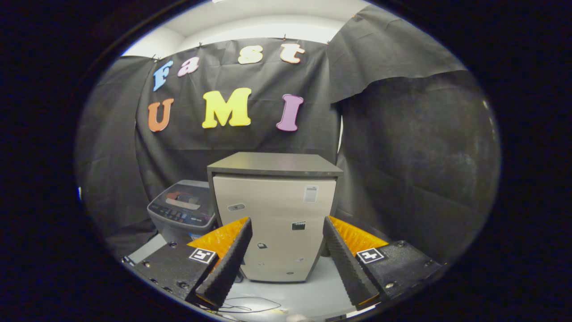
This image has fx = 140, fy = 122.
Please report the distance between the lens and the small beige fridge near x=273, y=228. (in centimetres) About 42.1 centimetres.
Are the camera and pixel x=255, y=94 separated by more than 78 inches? No.
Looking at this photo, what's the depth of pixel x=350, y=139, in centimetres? About 81.6 centimetres.
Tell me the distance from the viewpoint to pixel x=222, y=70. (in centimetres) About 78.3 centimetres.
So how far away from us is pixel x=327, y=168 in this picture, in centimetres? About 41.1 centimetres.
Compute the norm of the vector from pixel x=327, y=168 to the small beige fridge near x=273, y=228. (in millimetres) About 278 millimetres.
